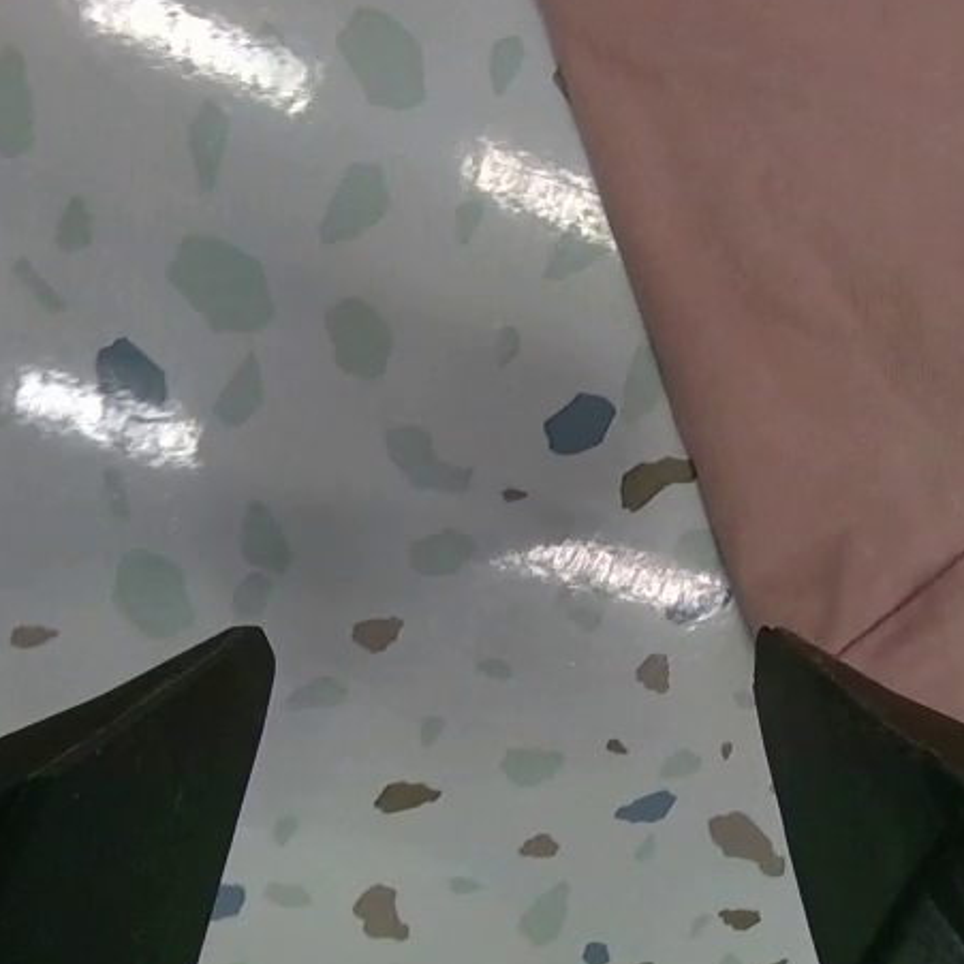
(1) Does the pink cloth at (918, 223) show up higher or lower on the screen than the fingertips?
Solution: Higher.
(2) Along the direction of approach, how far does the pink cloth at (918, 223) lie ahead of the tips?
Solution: 3.2 in.
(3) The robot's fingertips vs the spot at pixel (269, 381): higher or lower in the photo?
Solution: Lower.
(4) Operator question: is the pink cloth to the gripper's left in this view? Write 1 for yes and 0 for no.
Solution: 0
